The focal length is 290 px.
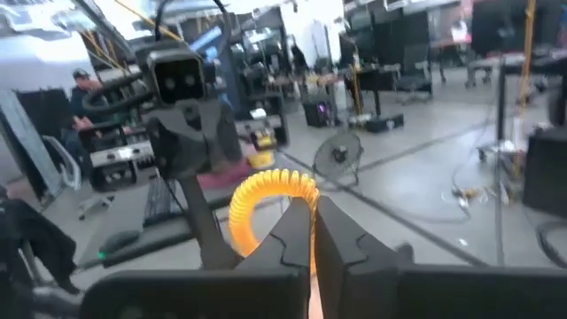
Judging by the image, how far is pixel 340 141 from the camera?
3085 millimetres

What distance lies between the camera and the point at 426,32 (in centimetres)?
533.6

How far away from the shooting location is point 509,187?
228.8 cm

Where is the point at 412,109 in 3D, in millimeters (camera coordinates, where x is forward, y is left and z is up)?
(5452, -2504, 985)

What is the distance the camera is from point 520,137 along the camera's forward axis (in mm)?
2702

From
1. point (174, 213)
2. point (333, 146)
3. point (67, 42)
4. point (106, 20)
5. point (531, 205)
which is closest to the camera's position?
point (174, 213)

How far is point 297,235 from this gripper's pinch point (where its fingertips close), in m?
0.037

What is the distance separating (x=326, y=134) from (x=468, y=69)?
3.612m

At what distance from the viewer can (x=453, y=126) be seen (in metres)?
4.159

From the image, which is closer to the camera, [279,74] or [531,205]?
[531,205]

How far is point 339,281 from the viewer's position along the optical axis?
0.221 ft

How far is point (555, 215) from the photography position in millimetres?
1970

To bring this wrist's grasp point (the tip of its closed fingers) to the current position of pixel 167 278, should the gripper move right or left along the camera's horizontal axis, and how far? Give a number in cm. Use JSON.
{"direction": "left", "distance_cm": 2.4}

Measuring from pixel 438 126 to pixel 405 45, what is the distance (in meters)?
2.028

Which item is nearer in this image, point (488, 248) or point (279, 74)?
point (488, 248)

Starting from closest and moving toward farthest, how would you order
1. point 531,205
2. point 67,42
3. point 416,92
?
point 531,205
point 67,42
point 416,92

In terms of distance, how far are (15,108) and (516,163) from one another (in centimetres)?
627.7

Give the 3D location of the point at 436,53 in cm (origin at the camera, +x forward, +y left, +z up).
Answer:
(582.8, -317.8, 220.0)

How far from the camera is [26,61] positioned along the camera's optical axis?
14.015ft

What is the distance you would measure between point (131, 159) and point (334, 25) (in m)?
5.939

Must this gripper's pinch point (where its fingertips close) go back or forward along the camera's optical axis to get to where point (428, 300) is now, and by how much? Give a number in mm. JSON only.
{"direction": "back", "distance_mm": 73}

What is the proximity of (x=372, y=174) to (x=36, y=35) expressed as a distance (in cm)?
515.8

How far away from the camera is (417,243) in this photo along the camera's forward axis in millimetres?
2025

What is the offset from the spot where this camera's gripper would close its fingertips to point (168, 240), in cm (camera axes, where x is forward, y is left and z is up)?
(82.6, 37.8, -24.1)

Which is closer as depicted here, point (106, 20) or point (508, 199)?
point (508, 199)

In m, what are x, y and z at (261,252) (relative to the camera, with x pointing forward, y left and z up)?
(0.064, 0.004, -0.021)

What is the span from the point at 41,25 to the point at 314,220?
5.806m
